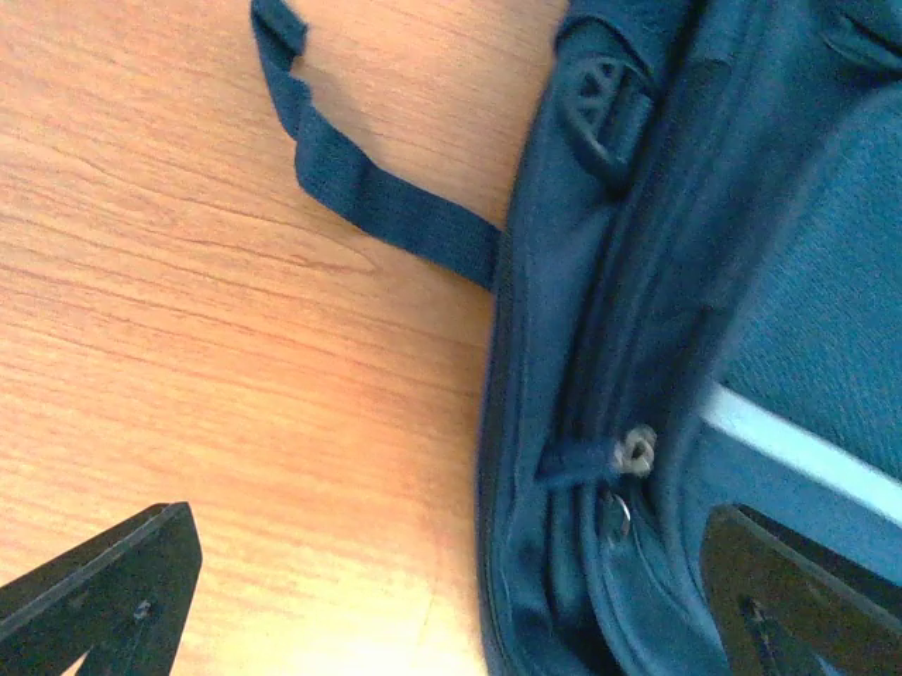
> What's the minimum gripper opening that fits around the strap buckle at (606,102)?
about 2.7 cm
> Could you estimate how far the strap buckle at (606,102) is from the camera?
about 16.6 cm
